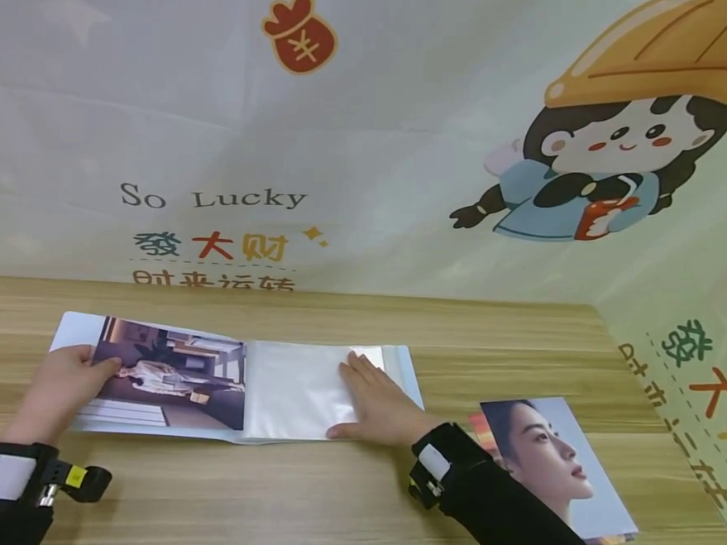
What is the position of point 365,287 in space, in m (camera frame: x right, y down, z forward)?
(0.002, 0.026, 0.688)

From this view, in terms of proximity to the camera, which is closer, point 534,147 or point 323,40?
point 323,40

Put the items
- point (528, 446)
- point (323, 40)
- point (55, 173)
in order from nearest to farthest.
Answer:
1. point (323, 40)
2. point (55, 173)
3. point (528, 446)

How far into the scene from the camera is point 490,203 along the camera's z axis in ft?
1.748

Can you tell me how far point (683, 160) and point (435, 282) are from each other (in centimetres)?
34.1

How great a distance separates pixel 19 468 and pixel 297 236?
1.269ft

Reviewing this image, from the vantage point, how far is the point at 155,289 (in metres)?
0.640

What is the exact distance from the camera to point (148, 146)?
0.412 m

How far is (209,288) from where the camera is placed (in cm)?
66.0

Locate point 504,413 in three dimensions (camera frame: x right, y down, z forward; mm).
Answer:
(188, 212, 602)

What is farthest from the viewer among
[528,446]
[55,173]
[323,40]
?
[528,446]

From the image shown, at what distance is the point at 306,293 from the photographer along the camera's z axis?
0.690 metres

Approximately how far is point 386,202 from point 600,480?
46.3 cm

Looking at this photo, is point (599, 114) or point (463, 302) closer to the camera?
point (599, 114)

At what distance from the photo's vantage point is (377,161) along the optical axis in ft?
1.544

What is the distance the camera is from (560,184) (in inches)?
20.81

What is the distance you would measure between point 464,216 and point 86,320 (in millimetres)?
472

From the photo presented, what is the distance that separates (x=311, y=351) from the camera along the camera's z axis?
1.929ft

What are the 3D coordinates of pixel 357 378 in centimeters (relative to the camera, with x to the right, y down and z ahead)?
(-0.9, 15.1, 55.1)

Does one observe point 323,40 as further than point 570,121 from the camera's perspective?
No

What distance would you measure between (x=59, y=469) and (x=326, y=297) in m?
0.428

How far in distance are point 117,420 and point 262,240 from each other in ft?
0.953

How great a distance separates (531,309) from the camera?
0.760 metres
